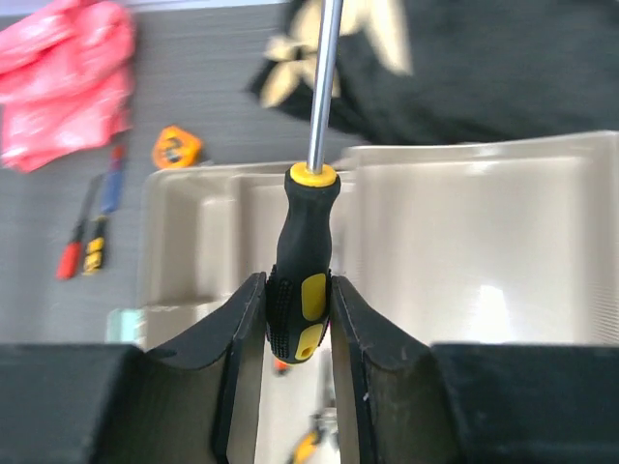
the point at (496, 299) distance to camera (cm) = 28
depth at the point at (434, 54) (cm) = 31
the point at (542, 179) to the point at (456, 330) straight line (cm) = 13
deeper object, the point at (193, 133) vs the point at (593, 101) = point at (193, 133)
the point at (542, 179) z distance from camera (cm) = 27
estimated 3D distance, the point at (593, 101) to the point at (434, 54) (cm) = 12
